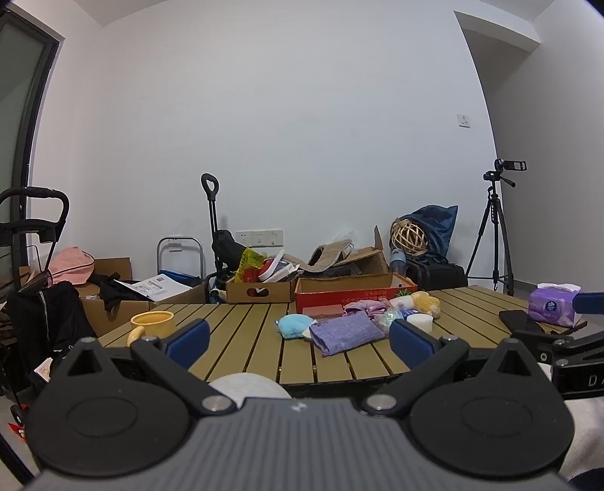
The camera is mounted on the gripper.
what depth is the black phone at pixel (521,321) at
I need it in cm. 48.0
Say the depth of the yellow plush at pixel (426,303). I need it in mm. 632
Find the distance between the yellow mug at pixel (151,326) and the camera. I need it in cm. 47.3
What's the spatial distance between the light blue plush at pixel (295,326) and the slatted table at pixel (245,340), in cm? 11.6
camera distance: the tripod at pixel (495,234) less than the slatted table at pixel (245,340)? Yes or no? no
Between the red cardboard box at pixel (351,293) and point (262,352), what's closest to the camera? point (262,352)
